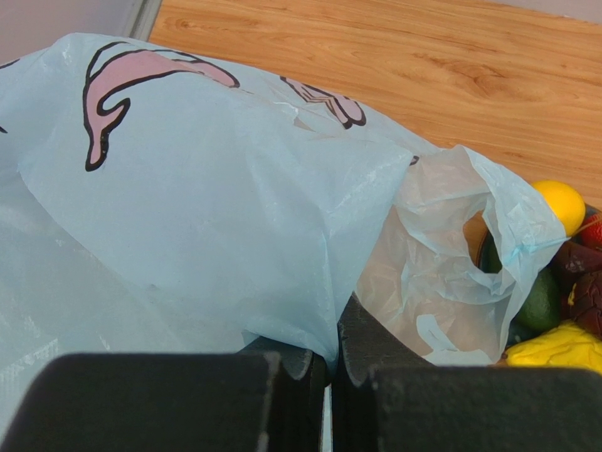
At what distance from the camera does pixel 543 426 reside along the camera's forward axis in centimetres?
3.0

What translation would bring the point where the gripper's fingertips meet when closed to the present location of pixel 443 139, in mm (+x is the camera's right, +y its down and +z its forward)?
(165, -128, 344)

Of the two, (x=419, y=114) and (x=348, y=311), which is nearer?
(x=348, y=311)

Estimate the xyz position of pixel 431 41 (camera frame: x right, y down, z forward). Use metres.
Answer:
(0.180, -0.253, 0.546)

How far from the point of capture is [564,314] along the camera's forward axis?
0.36 m

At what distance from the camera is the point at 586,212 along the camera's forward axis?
42.5cm

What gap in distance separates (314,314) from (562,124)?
0.57m

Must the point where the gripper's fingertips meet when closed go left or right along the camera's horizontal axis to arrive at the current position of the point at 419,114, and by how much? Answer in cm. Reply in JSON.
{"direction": "right", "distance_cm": 13.8}

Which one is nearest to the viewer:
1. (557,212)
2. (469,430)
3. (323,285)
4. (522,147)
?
(469,430)

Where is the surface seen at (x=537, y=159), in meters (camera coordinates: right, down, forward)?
(0.299, -0.084, 0.490)

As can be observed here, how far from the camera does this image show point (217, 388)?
0.03 m

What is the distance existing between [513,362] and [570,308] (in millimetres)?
70

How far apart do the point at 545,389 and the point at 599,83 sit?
684 mm

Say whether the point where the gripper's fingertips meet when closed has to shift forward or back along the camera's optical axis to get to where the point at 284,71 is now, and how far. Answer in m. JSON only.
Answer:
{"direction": "forward", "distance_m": 0.363}

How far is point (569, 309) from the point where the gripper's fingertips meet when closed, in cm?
30.6

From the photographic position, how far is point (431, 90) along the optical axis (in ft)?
1.70

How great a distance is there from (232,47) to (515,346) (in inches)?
18.52

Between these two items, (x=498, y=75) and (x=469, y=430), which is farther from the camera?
(x=498, y=75)

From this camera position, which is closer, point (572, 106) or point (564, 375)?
point (564, 375)

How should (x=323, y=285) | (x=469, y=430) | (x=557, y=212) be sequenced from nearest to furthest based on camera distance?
(x=469, y=430), (x=323, y=285), (x=557, y=212)

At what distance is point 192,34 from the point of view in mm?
524

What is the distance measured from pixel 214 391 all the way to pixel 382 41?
583 mm

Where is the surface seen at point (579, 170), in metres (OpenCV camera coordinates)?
(0.353, -0.071, 0.488)

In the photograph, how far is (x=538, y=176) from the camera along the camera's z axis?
48.2cm

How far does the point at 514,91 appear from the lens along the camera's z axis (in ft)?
1.72

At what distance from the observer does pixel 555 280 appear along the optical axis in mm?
368

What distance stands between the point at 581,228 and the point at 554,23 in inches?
14.51
